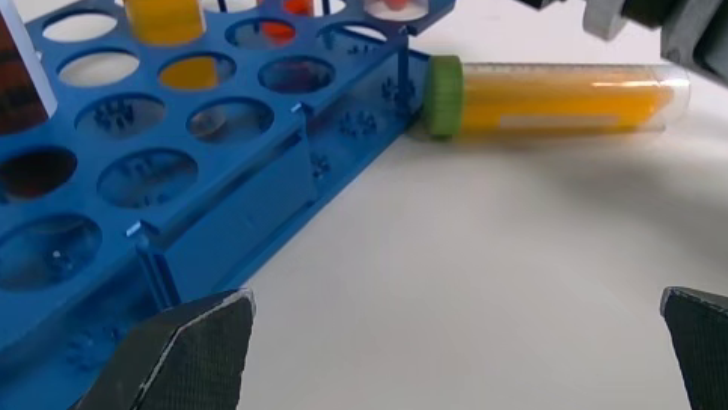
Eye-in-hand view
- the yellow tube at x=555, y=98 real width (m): 0.030
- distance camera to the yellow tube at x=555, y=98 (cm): 25.4
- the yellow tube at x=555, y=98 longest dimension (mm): 118
